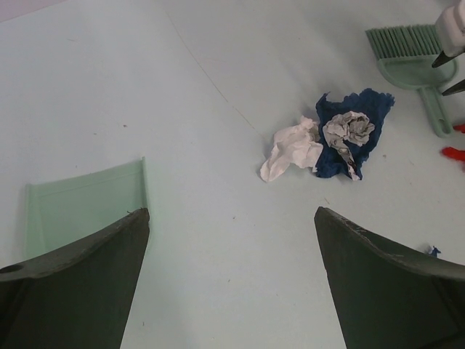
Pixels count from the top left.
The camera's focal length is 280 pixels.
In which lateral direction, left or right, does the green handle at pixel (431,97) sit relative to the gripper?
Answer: right
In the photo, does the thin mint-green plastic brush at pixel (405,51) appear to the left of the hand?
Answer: no
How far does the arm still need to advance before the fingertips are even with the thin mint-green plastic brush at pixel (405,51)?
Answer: about 33.9 centimeters
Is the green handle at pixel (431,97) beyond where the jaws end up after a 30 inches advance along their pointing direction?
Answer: no
